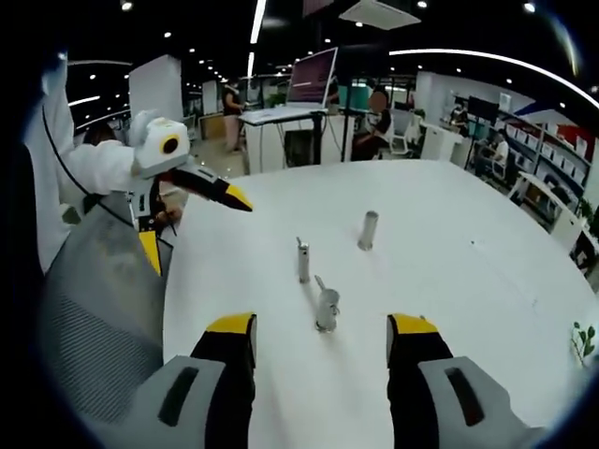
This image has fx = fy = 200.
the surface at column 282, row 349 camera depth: 0.192m
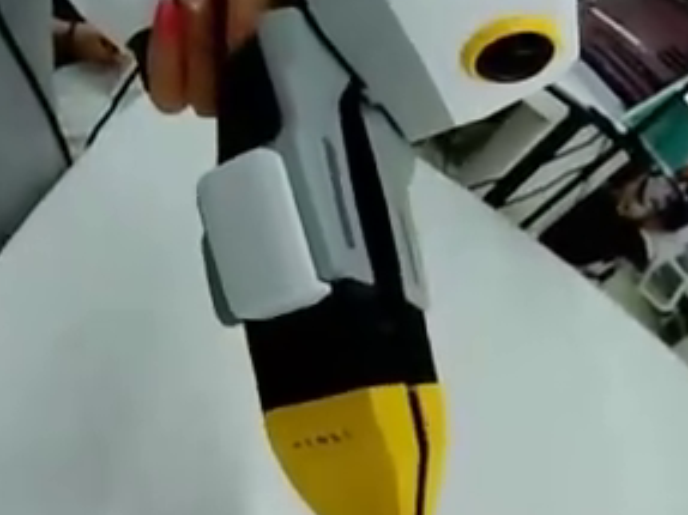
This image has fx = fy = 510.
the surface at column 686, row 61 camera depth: 0.507m
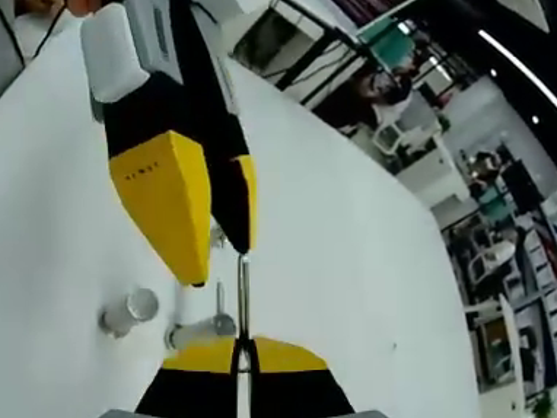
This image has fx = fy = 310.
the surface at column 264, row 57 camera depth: 2.280m
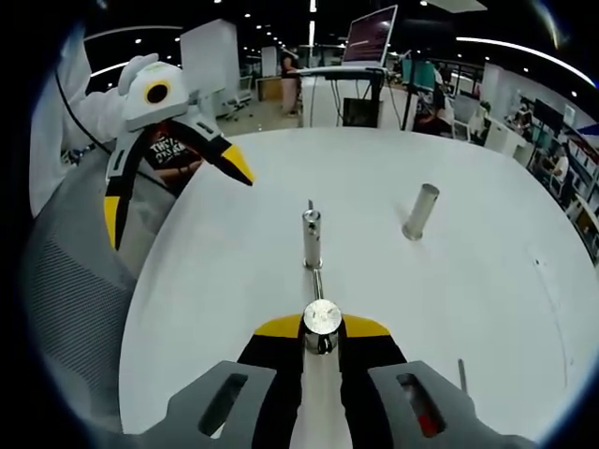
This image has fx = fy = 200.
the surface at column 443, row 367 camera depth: 0.110m
